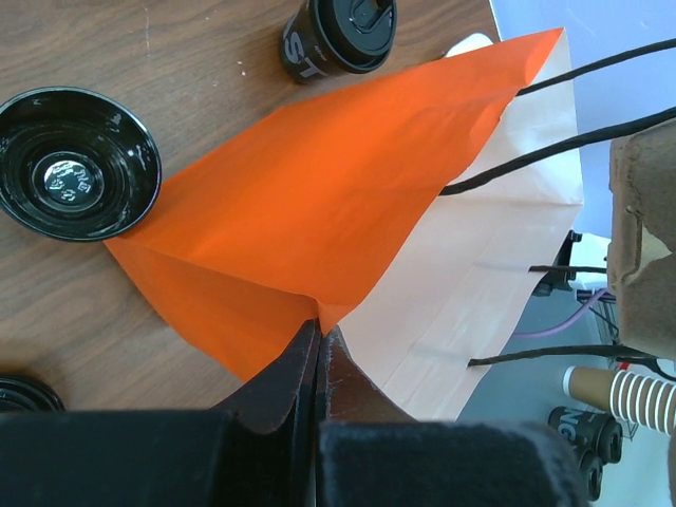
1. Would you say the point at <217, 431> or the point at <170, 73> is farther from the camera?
point at <170, 73>
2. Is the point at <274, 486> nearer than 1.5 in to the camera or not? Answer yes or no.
no
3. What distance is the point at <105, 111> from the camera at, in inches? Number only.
9.9
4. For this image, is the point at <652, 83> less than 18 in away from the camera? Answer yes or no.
no
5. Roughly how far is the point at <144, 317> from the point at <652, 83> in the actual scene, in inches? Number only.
29.3
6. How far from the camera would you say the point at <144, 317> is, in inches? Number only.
13.8
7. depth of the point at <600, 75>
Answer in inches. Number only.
25.4
